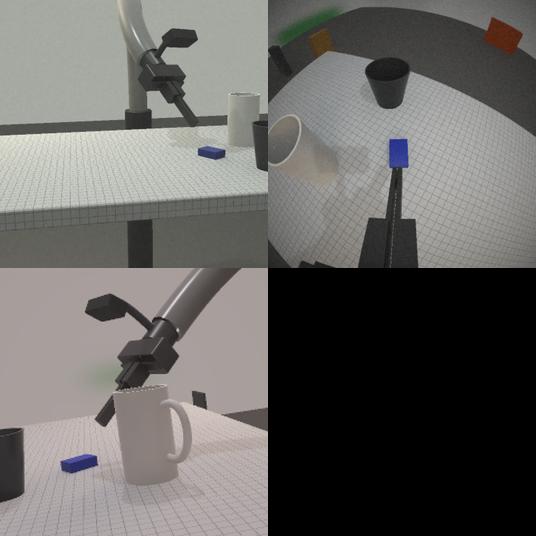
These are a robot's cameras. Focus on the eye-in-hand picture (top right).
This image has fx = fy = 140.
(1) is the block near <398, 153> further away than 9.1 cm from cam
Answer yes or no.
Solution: yes
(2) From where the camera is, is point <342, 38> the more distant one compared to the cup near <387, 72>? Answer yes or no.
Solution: yes
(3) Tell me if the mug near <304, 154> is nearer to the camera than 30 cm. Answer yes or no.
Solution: yes
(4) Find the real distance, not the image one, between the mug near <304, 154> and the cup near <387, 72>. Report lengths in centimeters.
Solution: About 21.8 cm.
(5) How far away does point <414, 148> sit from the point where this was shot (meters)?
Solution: The camera is 0.242 m from point <414, 148>.
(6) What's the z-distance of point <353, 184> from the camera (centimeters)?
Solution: About 20.9 cm from the camera.
